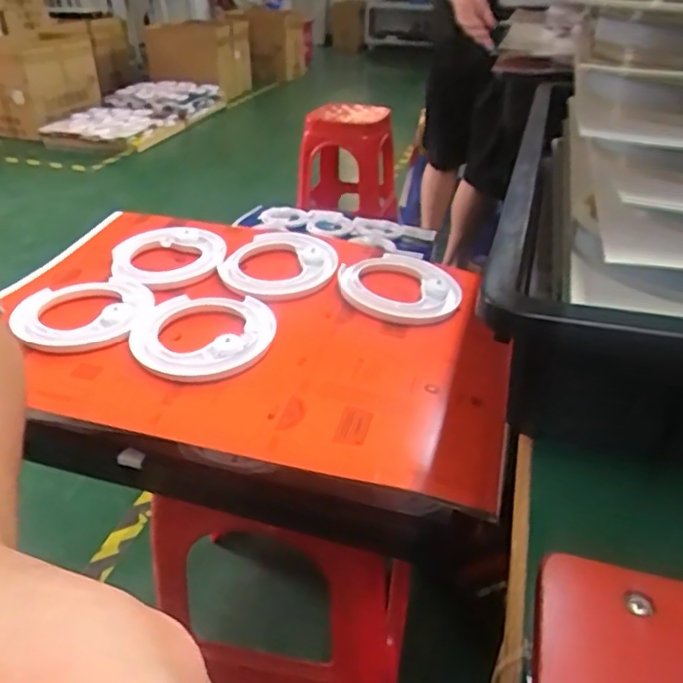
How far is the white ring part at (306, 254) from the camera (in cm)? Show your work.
Edge pixels: (217, 267), (337, 267)
Real size ≈ 13.9 cm
Size in the image = 337 − 217 = 120 px
Focal length ≈ 600 px
Distance = focal length × real size ÷ size in the image = 600 × 13.9 ÷ 120 = 69.5 cm
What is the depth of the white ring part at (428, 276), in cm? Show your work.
Edge pixels: (336, 279), (462, 299)
Real size ≈ 13.9 cm
Size in the image = √((462 − 336)² + (299 − 279)²) = 128 px
Distance = focal length × real size ÷ size in the image = 600 × 13.9 ÷ 128 = 65.2 cm
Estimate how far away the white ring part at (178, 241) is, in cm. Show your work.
Edge pixels: (111, 256), (225, 256)
Real size ≈ 13.7 cm
Size in the image = 225 − 111 = 114 px
Distance = focal length × real size ÷ size in the image = 600 × 13.7 ÷ 114 = 72.1 cm
